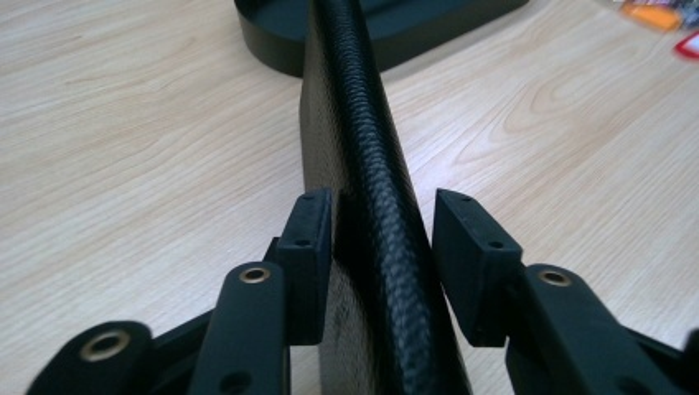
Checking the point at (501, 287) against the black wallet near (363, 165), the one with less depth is the point at (501, 287).
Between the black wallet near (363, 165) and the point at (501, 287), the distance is 4.8cm.
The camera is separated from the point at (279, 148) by 22.3cm.
